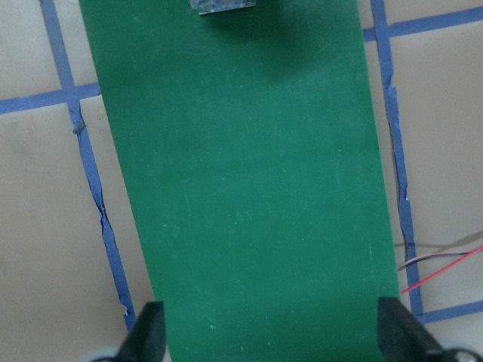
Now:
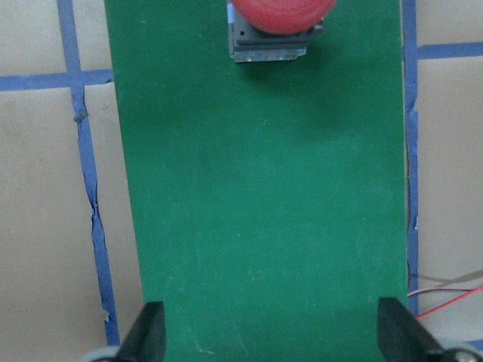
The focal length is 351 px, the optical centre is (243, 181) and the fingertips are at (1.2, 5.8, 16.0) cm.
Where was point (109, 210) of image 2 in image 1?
[116, 211]
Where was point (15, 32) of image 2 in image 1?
[11, 58]
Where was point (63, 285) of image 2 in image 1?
[81, 286]
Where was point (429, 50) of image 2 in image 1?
[399, 28]
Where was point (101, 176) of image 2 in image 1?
[104, 181]
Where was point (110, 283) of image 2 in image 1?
[125, 279]
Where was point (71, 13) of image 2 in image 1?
[59, 34]
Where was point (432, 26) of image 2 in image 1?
[401, 4]
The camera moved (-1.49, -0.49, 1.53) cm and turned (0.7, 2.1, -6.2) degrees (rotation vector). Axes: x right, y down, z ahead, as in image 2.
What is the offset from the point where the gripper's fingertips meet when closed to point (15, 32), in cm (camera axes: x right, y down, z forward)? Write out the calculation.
Same point in image 1: (11, 58)
Lens distortion: small
With the camera's turn undone = (11, 58) rotated by (-0.7, -2.1, 6.2) degrees = (8, 34)
Parallax in x = 8 - 15 = -7 px, too small to triangulate
Estimated depth ≈ 24.0 cm
Right of the camera = (x - centre x) * depth / focal length = (15 - 243) * 24.0 / 351 = -15.6 cm
Down from the camera = (y - centre y) * depth / focal length = (32 - 181) * 24.0 / 351 = -10.2 cm
Offset = (right, down, depth) - fingertips = (-15.6, -10.2, 24.0) - (1.2, 5.8, 16.0) = (-16.8, -16.0, 8.0) cm
If I closed now, would that point be between the fingertips? no
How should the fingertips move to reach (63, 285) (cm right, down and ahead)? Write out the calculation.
Same point in image 1: (81, 286)
Lens distortion: small
With the camera's turn undone = (81, 286) rotated by (-0.7, -2.1, 6.2) degrees = (54, 273)
Parallax in y = 273 - 285 = -12 px
Pixels from centre = 273 - 181 = 92 px
Depth = (focal length * move down - pixels from centre * move ahead) / parallax = (351 * (-0.49) - 92 * 1.53) / (-12) = (-171.99 - 140.76) / (-12) = -312.75 / (-12) = 26.1 cm
Right of the camera = (x - centre x) * depth / focal length = (63 - 243) * 26.1 / 351 = -13.4 cm
Down from the camera = (y - centre y) * depth / focal length = (285 - 181) * 26.1 / 351 = 7.7 cm
Offset = (right, down, depth) - fingertips = (-13.4, 7.7, 26.1) - (1.2, 5.8, 16.0) = (-14.6, 1.9, 10.1) cm
If I closed now, would that point be between the fingertips? no
